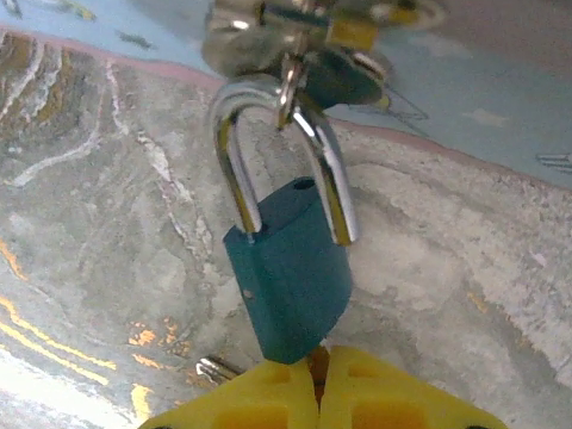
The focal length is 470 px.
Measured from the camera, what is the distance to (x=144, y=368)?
0.329 feet

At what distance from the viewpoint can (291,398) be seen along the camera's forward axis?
7.3 centimetres

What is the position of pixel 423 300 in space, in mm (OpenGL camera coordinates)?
(30, -19, -100)

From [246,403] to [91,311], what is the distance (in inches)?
1.76

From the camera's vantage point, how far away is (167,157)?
9.9 centimetres

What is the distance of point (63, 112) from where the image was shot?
99mm

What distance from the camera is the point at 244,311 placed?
0.327 feet

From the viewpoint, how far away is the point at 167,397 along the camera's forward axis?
0.101 m

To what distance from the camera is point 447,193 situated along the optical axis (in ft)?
0.324

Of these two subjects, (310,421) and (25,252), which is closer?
(310,421)

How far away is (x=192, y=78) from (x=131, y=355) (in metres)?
0.060

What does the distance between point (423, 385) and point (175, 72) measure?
0.077 meters

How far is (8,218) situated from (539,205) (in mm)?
113

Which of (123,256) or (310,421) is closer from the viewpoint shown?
(310,421)

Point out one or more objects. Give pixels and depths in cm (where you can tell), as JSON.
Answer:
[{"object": "brass hasp", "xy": [294, 26]}, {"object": "padlock", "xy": [288, 277], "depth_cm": 8.1}]

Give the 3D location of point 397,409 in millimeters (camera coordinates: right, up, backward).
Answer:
(17, -30, -72)

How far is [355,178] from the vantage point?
0.099 m
